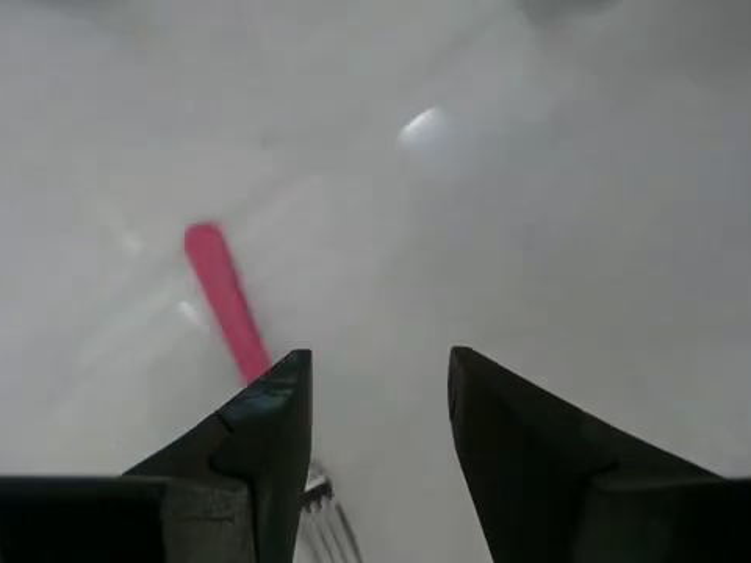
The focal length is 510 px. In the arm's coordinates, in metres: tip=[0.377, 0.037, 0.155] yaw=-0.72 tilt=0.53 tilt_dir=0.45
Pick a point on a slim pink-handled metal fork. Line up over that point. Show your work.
Slim pink-handled metal fork: at (324, 530)
Spot straight below the gripper: (280, 364)
Error right in the image: about 0.024 m
Error up in the image: about -0.083 m
Image right, in the arm's axes = (cos(yaw), sin(yaw)) = (cos(-0.72), sin(-0.72)) = (0.752, -0.659)
Image up, in the arm's axes = (-sin(yaw), cos(yaw)) = (0.659, 0.752)
Move = error right * image right + error up * image up = 0.024 * (0.752, -0.659) + (-0.083) * (0.659, 0.752) = (-0.037, -0.078) m
Target = tip + move = (0.377, 0.037) + (-0.037, -0.078) = (0.340, -0.041) m
Distance to move = sqrt((-0.037)^2 + (-0.078)^2) = 0.086 m
Lined up before the move (within 0.02 m)? 0.086 >= 0.02, so no
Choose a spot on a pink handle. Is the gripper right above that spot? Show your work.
Pink handle: at (208, 255)
Spot straight below the gripper: (280, 364)
Error right in the image: about -0.037 m
Error up in the image: about 0.054 m
Image right, in the arm's axes = (cos(yaw), sin(yaw)) = (cos(-0.72), sin(-0.72)) = (0.752, -0.659)
Image up, in the arm's axes = (-sin(yaw), cos(yaw)) = (0.659, 0.752)
Move = error right * image right + error up * image up = -0.037 * (0.752, -0.659) + 0.054 * (0.659, 0.752) = (0.008, 0.065) m
Target = tip + move = (0.377, 0.037) + (0.008, 0.065) = (0.385, 0.102) m
Distance to move = sqrt(0.008^2 + 0.065^2) = 0.065 m
Lined up (within 0.02 m)? 0.065 >= 0.02, so no
